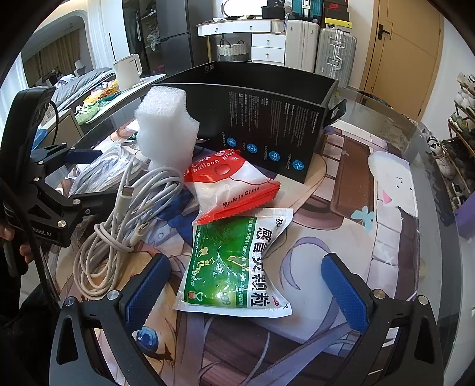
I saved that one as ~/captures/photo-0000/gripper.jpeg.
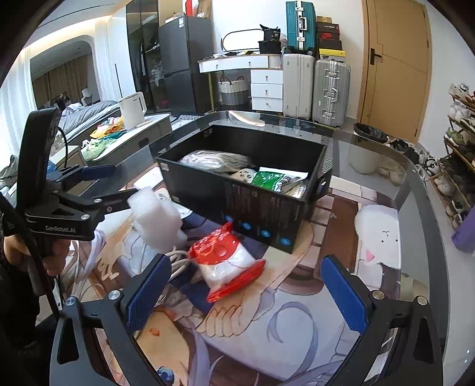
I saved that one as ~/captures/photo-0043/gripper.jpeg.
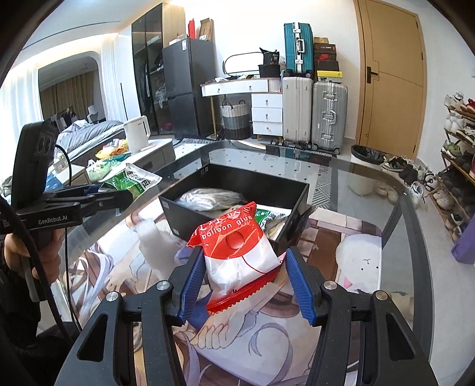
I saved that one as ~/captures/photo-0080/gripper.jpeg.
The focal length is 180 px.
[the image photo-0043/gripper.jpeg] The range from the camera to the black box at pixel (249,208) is 16.6 centimeters.
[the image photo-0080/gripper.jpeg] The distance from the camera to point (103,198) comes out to 14.4 centimeters.
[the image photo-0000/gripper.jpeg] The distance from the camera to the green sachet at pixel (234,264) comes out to 10.1 centimeters.
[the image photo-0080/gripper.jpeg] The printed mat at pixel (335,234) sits 25.7 centimeters from the camera.
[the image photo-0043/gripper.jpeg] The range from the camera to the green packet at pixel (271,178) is 22.1 centimeters.
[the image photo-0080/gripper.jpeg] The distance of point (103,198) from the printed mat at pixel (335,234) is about 31.1 centimeters.
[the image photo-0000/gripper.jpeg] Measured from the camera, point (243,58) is 151.7 centimeters away.
